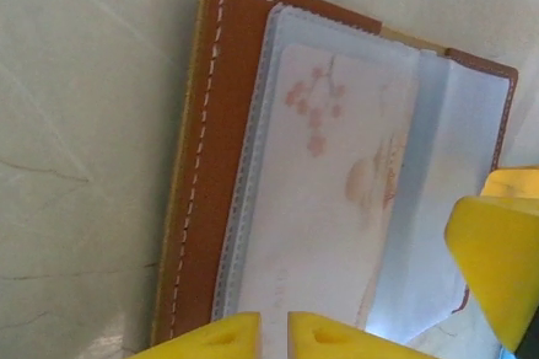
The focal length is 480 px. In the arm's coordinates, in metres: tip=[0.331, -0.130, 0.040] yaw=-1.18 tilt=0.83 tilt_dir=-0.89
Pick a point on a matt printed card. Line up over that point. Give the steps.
Matt printed card: pixel (327, 177)
Spot straight below the gripper: (228, 312)
Error right in the picture ≈ 0.029 m
Error up in the picture ≈ 0.024 m
Picture right, in the arm's axes = (cos(yaw), sin(yaw)) = (cos(-1.18), sin(-1.18)) = (0.381, -0.925)
Picture up, in the arm's axes = (-sin(yaw), cos(yaw)) = (0.925, 0.381)
Move = error right * picture right + error up * picture up = 0.029 * (0.381, -0.925) + 0.024 * (0.925, 0.381) = (0.033, -0.018) m
Target = tip + move = (0.331, -0.130) + (0.033, -0.018) = (0.364, -0.148) m
Distance to move = sqrt(0.033^2 + (-0.018)^2) = 0.038 m
Lined up already (within 0.02 m)? 0.038 >= 0.02, so no
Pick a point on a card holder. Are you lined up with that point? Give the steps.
Card holder: pixel (205, 177)
Spot straight below the gripper: (228, 312)
Error right in the picture ≈ -0.005 m
Error up in the picture ≈ 0.031 m
Picture right, in the arm's axes = (cos(yaw), sin(yaw)) = (cos(-1.18), sin(-1.18)) = (0.381, -0.925)
Picture up, in the arm's axes = (-sin(yaw), cos(yaw)) = (0.925, 0.381)
Move = error right * picture right + error up * picture up = -0.005 * (0.381, -0.925) + 0.031 * (0.925, 0.381) = (0.027, 0.016) m
Target = tip + move = (0.331, -0.130) + (0.027, 0.016) = (0.358, -0.114) m
Distance to move = sqrt(0.027^2 + 0.016^2) = 0.031 m
Lined up (within 0.02 m)? 0.031 >= 0.02, so no
